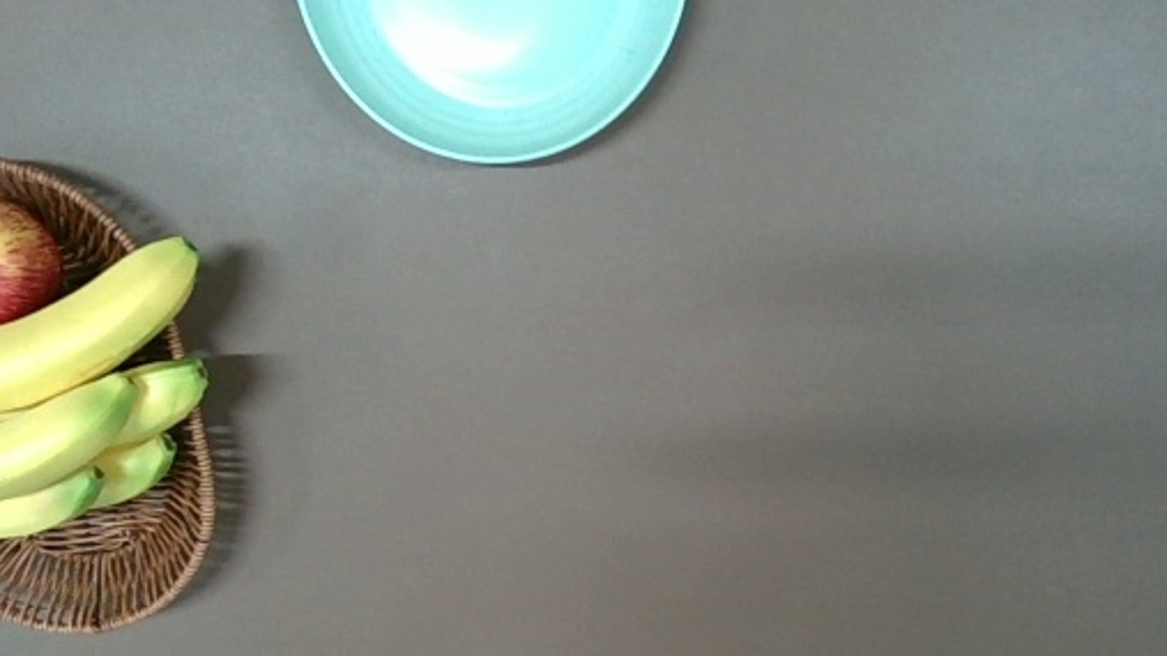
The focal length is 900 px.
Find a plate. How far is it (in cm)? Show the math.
Position in the image: (493, 26)
Opposite edges: (309, 31), (675, 31)
Size in the image = 675 - 309 = 366 px
True size ≈ 18.4 cm
Distance = focal length * true size / size in the image = 900 * 18.4 / 366 = 45.2 cm
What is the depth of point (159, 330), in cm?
46.1
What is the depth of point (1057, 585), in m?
0.555
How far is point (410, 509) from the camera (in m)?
0.550
